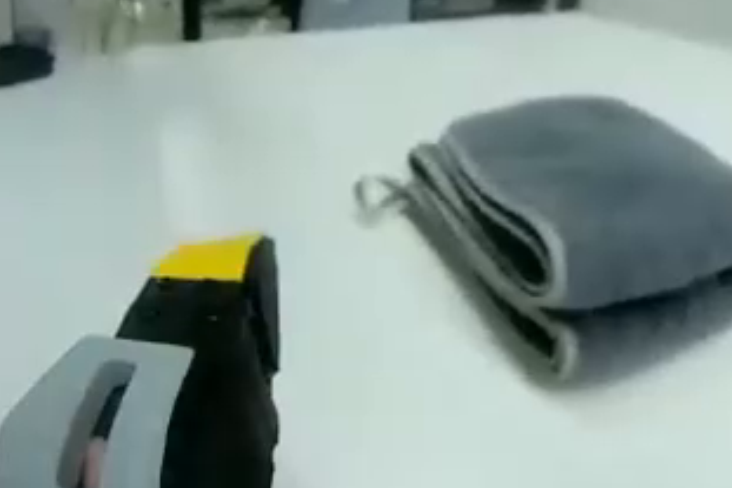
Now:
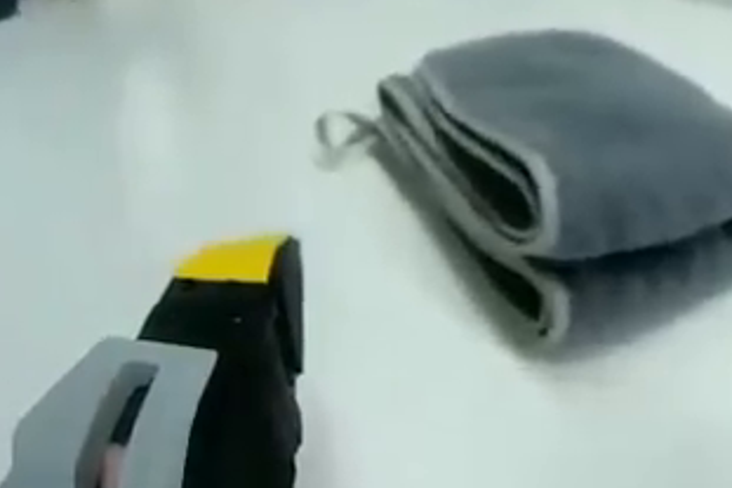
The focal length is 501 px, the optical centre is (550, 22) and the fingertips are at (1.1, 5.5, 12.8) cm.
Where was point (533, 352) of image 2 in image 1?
[547, 391]
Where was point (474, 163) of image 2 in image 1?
[494, 227]
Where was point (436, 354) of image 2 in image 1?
[465, 392]
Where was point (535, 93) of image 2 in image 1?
[550, 160]
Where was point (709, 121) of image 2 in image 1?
[710, 179]
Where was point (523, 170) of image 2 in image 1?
[535, 234]
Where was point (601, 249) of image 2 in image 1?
[606, 299]
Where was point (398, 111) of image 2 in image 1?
[428, 177]
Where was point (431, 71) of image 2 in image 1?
[456, 140]
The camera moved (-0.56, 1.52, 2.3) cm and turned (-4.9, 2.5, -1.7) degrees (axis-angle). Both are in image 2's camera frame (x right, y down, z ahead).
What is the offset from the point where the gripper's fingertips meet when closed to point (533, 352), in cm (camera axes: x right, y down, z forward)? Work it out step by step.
In image 1: (547, 391)
Lens distortion: too large to triangulate
Depth by eye ≈ 14.5 cm
Right of the camera ≈ -0.6 cm
Down from the camera ≈ 11.3 cm
From the fingertips = (right, down, depth) − fingertips = (-0.6, 11.3, 14.5) − (1.1, 5.5, 12.8) = (-1.7, 5.8, 1.7) cm
Between the fingers? no
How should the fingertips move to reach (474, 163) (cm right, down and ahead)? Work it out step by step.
In image 1: (494, 227)
Lens distortion: too large to triangulate
Depth by eye ≈ 18.9 cm
Right of the camera ≈ -3.0 cm
Down from the camera ≈ 5.5 cm
From the fingertips = (right, down, depth) − fingertips = (-3.0, 5.5, 18.9) − (1.1, 5.5, 12.8) = (-4.1, 0.0, 6.1) cm
Between the fingers? no
